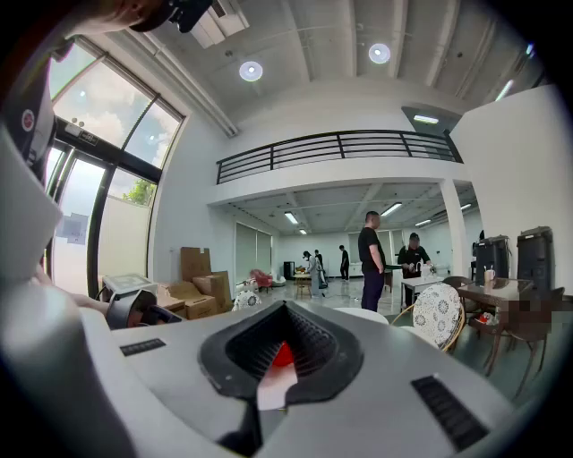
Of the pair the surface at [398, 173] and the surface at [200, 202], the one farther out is the surface at [200, 202].
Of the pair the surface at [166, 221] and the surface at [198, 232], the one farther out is the surface at [198, 232].
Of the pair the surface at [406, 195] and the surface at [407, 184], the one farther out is the surface at [406, 195].
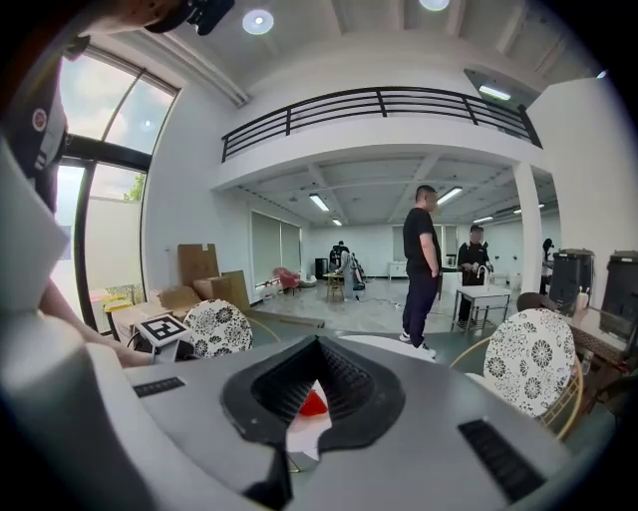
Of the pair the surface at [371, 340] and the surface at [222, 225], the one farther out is the surface at [222, 225].
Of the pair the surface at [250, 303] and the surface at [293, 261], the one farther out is the surface at [293, 261].
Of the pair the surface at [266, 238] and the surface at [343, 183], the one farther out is the surface at [266, 238].
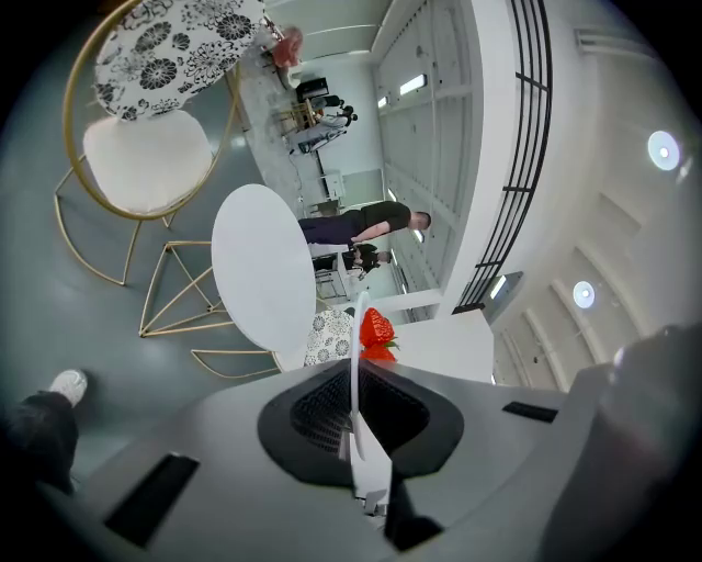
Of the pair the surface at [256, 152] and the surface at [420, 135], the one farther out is the surface at [420, 135].
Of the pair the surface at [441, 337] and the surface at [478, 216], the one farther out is the surface at [441, 337].
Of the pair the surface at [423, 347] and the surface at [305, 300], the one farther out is the surface at [423, 347].
